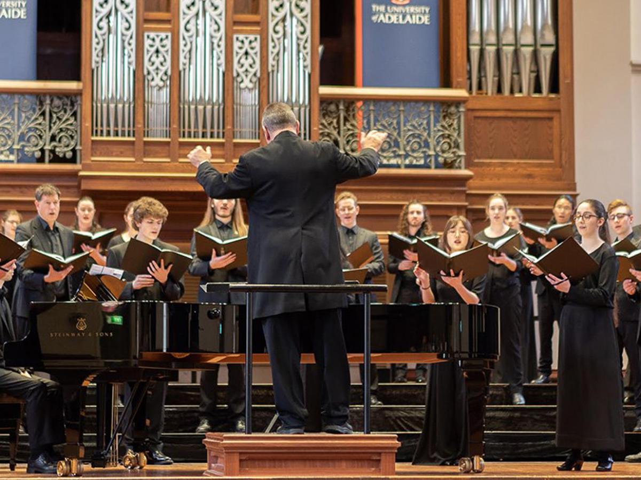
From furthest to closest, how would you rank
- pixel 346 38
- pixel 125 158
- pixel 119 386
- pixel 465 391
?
pixel 346 38 > pixel 125 158 > pixel 119 386 > pixel 465 391

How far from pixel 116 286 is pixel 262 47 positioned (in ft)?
19.9

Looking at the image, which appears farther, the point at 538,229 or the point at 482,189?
the point at 482,189

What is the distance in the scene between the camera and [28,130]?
16116mm

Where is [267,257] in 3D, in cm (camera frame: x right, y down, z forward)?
(-22, 7, 877)

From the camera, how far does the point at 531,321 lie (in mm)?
14508

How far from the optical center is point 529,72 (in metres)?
17.6

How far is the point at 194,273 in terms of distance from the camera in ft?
39.8

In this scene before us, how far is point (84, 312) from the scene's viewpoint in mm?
9284

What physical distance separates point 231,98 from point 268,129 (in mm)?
7260

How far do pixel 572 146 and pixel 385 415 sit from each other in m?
5.35

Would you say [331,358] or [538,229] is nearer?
[331,358]

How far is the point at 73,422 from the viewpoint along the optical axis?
935cm

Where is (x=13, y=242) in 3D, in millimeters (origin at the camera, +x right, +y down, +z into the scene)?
(-1448, 11, 10094)

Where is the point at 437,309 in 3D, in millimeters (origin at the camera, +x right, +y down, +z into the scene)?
(521, 310, 9522)

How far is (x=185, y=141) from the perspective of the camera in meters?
16.1

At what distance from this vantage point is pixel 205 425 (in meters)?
12.3

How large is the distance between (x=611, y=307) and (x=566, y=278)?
375 mm

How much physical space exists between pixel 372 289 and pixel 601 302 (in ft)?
7.01

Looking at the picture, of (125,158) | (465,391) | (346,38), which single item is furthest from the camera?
(346,38)

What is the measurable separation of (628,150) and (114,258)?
7.25 m

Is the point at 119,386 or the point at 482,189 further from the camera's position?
the point at 482,189

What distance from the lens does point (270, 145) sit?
8.83 meters
